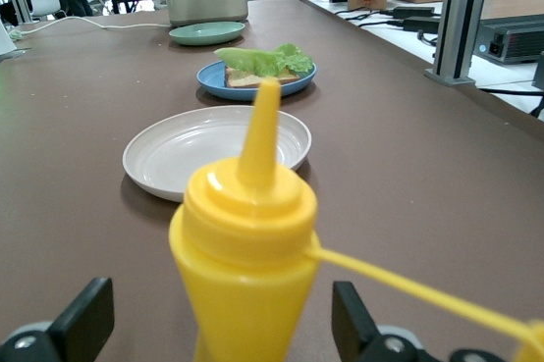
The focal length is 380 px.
The up/down move of the end effector in its own frame that lines it up with the yellow squeeze bottle is 4.3 cm up.
The arm's lateral step to align the jaws with the yellow squeeze bottle is 0.8 cm right.
From the viewpoint of this photo, the yellow squeeze bottle is 10.7 cm away.
